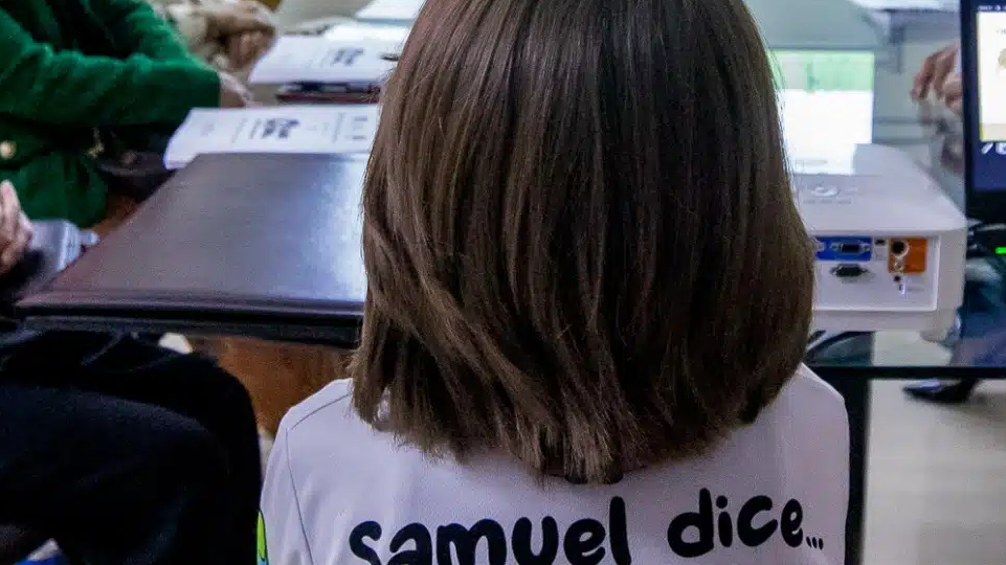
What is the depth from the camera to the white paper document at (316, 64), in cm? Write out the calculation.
Edge pixels: (254, 63), (395, 65)
Actual size across the view ≈ 21.1 cm
Size in the image = sqrt((395 - 254)^2 + (65 - 63)^2) = 141 px
Focal length ≈ 1770 px
Distance from the camera = focal length * actual size / size in the image = 1770 * 21.1 / 141 = 264.9 cm
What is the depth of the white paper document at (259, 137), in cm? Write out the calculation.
Edge pixels: (168, 141), (378, 124)
Actual size across the view ≈ 25.0 cm
Size in the image = sqrt((378 - 168)^2 + (141 - 124)^2) = 211 px
Distance from the camera = focal length * actual size / size in the image = 1770 * 25.0 / 211 = 209.7 cm
